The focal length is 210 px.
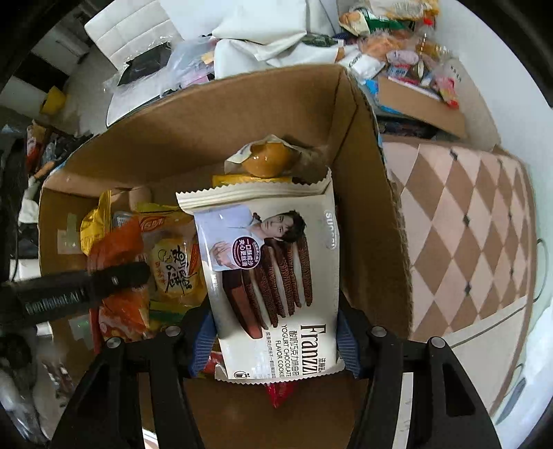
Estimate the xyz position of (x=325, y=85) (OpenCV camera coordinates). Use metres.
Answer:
(0.034, -0.101, 0.118)

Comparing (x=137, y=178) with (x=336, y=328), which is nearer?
(x=336, y=328)

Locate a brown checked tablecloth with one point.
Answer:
(467, 225)

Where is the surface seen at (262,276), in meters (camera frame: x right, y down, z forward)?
(-0.005, 0.018, 0.091)

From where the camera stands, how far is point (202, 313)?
0.294 feet

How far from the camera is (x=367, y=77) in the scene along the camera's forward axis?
0.469m

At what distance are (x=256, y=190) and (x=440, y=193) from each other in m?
0.228

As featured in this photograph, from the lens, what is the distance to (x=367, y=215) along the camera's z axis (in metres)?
0.129

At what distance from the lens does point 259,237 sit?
0.090m

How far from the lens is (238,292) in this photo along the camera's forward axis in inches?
3.62

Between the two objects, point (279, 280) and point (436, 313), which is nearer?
point (279, 280)

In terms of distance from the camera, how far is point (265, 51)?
1.564ft

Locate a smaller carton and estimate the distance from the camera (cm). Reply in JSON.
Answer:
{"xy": [422, 104], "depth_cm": 45.3}

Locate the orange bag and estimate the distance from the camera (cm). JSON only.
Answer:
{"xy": [118, 249], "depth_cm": 14.2}

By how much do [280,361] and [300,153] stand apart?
0.549 feet

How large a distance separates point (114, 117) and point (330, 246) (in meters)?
0.932

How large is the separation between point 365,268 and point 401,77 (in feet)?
2.312

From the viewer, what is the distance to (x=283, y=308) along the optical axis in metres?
0.093

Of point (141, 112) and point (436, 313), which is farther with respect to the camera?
point (436, 313)

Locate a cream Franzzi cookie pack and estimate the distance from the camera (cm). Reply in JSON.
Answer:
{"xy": [273, 276], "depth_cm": 9.1}

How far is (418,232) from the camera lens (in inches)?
7.68
